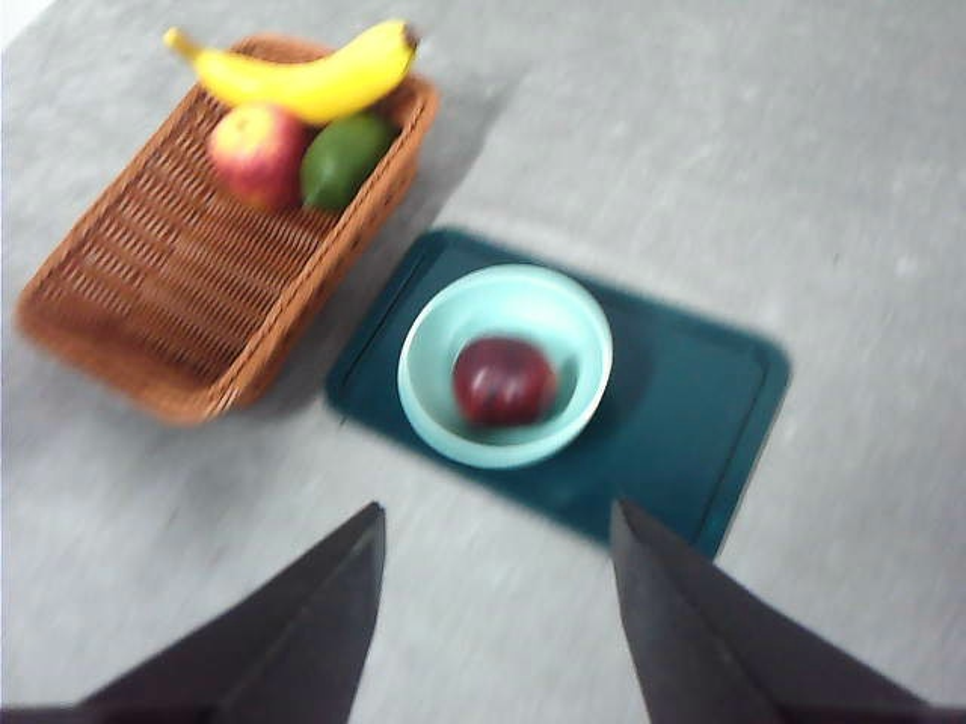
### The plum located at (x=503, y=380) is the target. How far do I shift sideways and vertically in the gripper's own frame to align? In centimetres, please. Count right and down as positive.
(0.4, 7.5)

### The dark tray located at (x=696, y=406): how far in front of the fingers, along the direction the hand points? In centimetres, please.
26.9

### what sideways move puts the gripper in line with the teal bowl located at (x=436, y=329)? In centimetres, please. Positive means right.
-3.6

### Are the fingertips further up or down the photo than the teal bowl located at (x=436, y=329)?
down

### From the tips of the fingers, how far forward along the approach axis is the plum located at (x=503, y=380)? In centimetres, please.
24.3

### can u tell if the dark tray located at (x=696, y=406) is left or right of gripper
right

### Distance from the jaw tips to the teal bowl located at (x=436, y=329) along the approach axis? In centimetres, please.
28.7

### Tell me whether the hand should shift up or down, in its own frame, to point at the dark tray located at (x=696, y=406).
down

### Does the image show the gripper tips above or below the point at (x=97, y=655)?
above

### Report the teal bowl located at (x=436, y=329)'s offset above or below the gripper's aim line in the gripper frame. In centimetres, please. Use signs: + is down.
6.0

